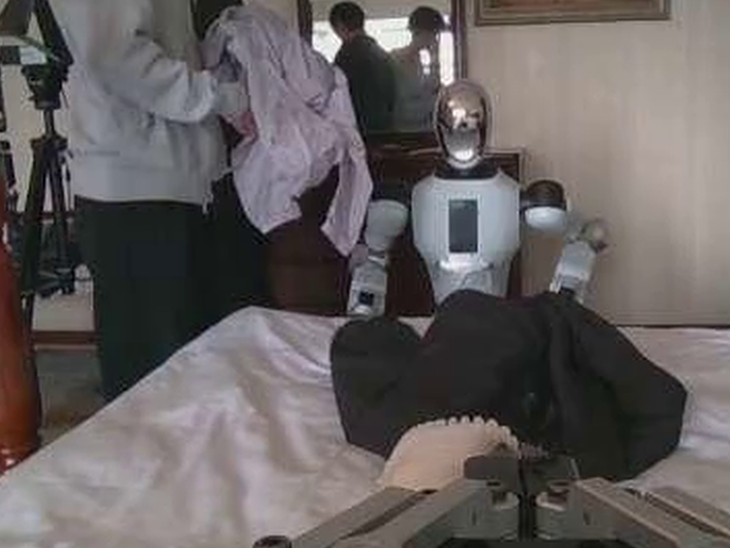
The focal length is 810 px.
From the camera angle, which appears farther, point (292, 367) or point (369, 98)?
point (369, 98)

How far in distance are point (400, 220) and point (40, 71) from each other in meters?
0.992

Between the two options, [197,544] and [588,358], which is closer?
[197,544]

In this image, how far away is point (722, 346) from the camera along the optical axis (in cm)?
141.1

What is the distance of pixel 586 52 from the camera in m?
3.304

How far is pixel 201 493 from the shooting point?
3.128 ft

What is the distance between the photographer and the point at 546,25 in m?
3.319

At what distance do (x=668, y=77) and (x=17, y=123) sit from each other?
9.539ft

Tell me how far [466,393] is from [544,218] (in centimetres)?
108.5

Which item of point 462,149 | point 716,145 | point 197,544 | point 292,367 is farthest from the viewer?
point 716,145

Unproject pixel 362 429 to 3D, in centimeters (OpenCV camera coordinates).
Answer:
(0.0, 20.3, 106.7)

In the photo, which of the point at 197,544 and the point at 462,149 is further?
the point at 462,149

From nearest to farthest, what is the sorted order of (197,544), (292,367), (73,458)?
(197,544) → (73,458) → (292,367)

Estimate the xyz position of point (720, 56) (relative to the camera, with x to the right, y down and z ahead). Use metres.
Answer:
(1.464, -0.901, 3.183)

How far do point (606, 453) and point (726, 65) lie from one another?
9.129 feet

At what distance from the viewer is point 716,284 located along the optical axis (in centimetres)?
337.5

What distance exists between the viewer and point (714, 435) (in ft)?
3.290

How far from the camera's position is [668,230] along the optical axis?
11.086 ft

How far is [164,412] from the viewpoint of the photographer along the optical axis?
1240 mm

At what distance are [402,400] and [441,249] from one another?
104.9cm

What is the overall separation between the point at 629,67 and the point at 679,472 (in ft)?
8.907

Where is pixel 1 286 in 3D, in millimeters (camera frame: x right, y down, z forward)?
(-577, 20, 1380)

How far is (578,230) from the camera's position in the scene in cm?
218.1
